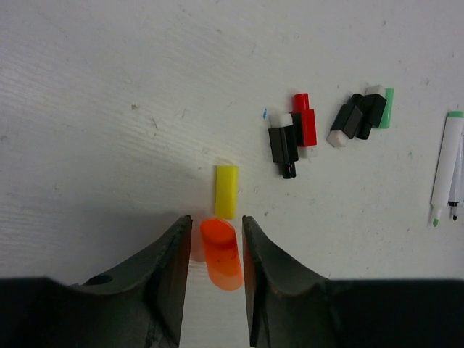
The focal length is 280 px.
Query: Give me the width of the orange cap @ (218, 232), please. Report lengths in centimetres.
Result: 1.8 cm
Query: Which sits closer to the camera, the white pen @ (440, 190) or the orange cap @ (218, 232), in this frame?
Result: the orange cap
